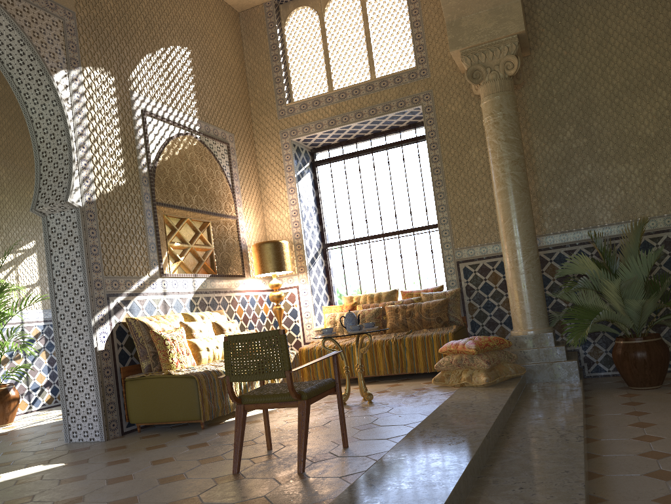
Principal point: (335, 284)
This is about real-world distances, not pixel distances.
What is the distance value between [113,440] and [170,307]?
2336 millimetres

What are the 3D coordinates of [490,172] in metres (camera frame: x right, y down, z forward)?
(2.81, -2.03, 10.52)

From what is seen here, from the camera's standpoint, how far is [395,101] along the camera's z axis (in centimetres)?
1121

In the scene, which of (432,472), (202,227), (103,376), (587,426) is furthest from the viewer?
(202,227)

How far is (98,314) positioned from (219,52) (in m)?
6.35

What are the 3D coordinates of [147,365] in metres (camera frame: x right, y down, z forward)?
(-2.62, 1.12, 8.07)

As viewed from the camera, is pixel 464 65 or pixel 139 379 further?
pixel 464 65

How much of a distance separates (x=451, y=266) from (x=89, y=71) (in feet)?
22.2

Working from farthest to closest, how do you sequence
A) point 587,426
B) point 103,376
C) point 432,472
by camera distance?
point 103,376 > point 587,426 > point 432,472

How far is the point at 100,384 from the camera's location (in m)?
7.60

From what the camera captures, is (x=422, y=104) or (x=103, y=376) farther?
(x=422, y=104)

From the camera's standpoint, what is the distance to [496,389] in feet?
25.5

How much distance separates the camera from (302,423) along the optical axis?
4973 millimetres

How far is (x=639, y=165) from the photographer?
960 cm

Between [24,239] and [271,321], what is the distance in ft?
19.1

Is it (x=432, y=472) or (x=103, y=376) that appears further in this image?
(x=103, y=376)

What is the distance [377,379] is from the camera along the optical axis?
1044 cm

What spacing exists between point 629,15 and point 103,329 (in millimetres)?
9660

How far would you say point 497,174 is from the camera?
31.6 ft

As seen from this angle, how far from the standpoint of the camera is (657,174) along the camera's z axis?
31.1 ft

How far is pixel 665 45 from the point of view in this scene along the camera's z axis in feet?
31.0

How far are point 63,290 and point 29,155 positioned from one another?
22.9ft

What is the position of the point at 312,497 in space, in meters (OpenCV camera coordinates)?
(-0.17, 1.52, 4.14)
